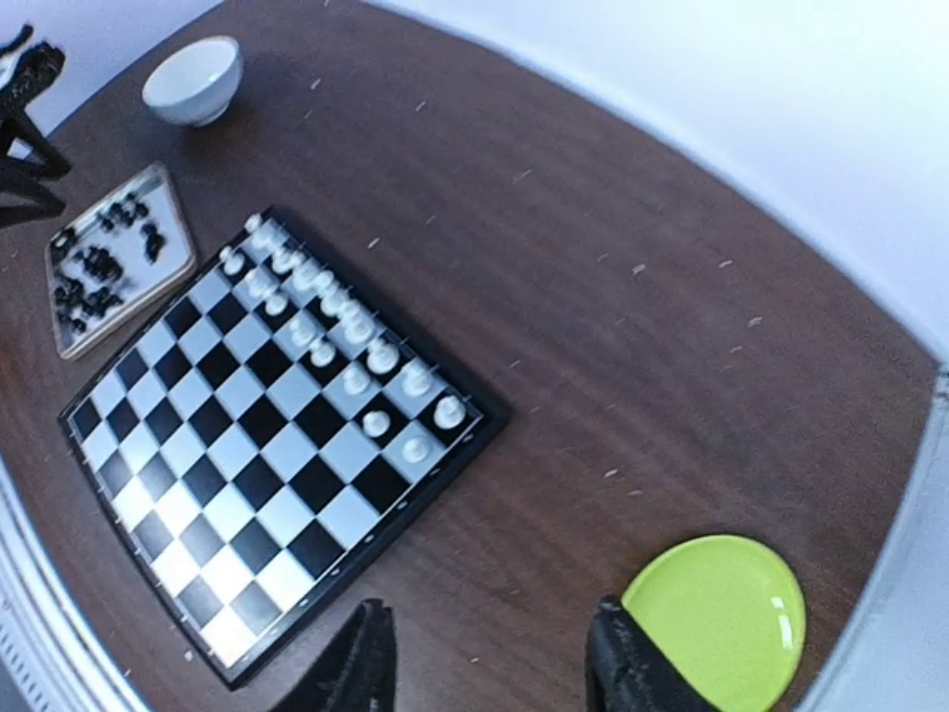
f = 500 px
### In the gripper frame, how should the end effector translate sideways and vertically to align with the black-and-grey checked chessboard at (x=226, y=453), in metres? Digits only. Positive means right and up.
[-0.189, -0.112]

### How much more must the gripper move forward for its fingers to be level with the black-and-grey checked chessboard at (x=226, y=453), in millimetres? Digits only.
209

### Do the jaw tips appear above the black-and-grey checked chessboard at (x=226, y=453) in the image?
no

